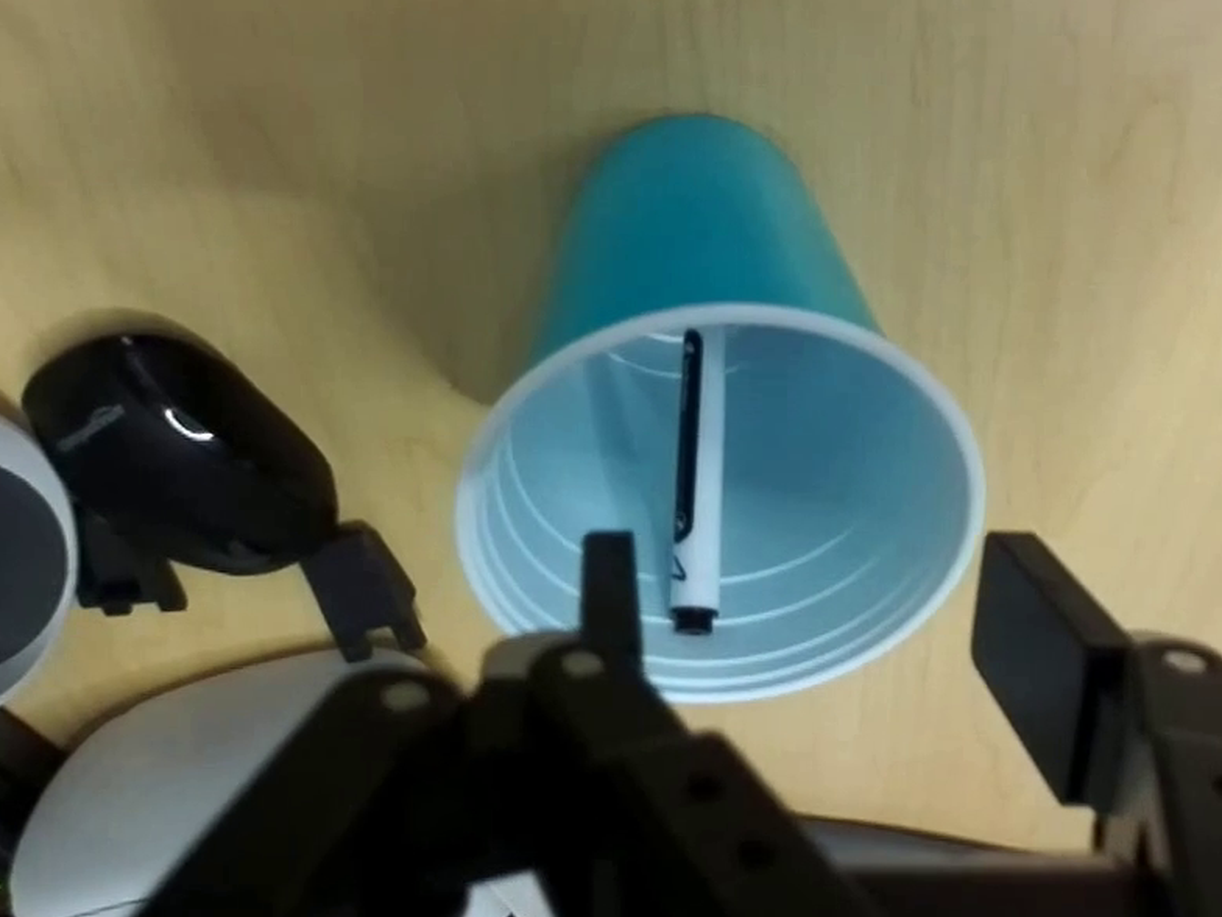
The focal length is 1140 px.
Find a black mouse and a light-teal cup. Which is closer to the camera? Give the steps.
Black mouse: at (189, 462), depth ~ 31.1 cm
Light-teal cup: at (694, 244), depth ~ 21.1 cm
Comparison: 21.1 < 31.1
Closer: light-teal cup
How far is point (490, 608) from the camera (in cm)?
22.2
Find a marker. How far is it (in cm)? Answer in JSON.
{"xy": [702, 384], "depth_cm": 26.7}
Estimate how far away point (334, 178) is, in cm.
29.3
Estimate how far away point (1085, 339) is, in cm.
32.0
